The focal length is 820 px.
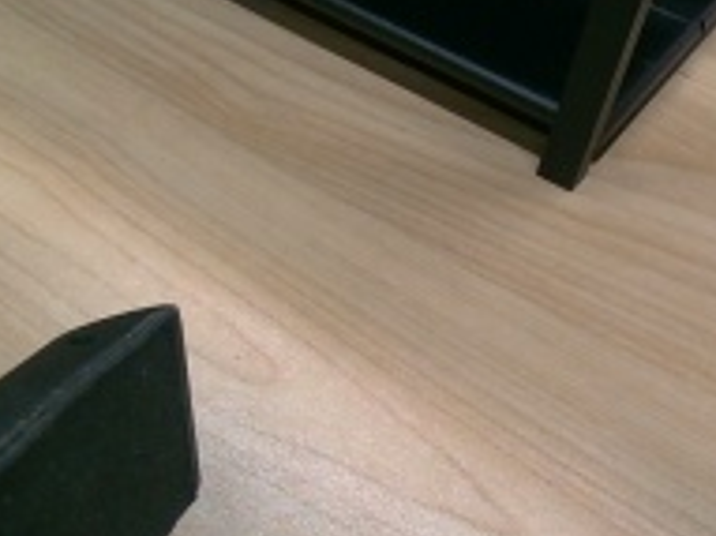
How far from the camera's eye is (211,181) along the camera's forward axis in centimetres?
15.3

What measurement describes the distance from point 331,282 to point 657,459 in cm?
6.0

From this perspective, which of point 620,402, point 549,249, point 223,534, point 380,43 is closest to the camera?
point 223,534

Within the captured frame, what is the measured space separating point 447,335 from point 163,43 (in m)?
0.096

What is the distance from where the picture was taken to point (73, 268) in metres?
0.135

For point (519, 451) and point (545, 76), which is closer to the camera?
point (519, 451)

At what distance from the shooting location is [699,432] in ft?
0.402

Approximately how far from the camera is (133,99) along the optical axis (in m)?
0.168

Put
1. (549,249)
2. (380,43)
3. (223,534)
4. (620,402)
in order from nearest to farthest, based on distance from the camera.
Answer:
(223,534)
(620,402)
(549,249)
(380,43)

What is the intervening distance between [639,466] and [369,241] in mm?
60

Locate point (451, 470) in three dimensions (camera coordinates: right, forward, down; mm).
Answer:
(13, 114, 28)

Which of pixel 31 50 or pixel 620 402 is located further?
pixel 31 50

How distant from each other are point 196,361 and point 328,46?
9.5 cm

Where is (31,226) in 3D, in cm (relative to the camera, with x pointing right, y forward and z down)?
(-5.1, 14.1, -0.6)

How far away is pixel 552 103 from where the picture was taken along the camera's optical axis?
16.5 centimetres

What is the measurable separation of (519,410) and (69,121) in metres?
0.098

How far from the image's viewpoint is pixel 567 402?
124 mm

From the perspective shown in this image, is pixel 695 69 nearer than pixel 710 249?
No

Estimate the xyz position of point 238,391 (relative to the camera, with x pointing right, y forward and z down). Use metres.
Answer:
(-0.016, 0.121, 0.018)

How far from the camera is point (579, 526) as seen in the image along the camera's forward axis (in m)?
0.109

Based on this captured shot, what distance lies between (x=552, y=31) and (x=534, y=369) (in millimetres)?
99

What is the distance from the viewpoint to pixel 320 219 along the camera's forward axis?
149 millimetres

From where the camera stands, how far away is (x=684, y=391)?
0.128m
